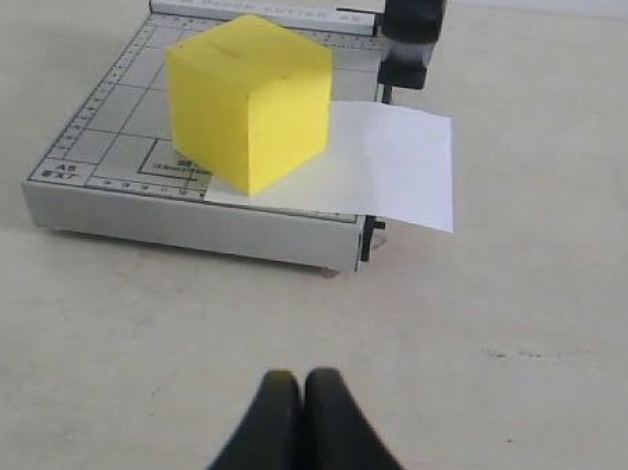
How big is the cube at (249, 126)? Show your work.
Actual size ≈ 9.8 cm
Endpoints: (249, 16), (249, 194)
Size in the image = 194 − 16 = 178 px
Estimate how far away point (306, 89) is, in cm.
34.3
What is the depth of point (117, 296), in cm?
35.1
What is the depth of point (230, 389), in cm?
31.2
